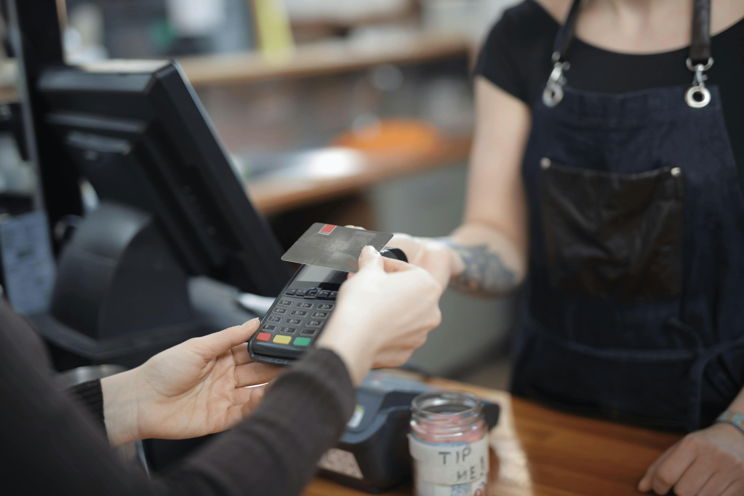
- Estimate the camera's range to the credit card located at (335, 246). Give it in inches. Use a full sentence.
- In this image, the depth of the credit card located at (335, 246) is roughly 30.6 in.
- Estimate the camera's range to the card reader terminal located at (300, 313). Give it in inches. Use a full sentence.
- In this image, the depth of the card reader terminal located at (300, 313) is roughly 30.3 in.
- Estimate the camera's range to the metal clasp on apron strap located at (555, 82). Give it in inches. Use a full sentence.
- In this image, the depth of the metal clasp on apron strap located at (555, 82) is roughly 41.3 in.
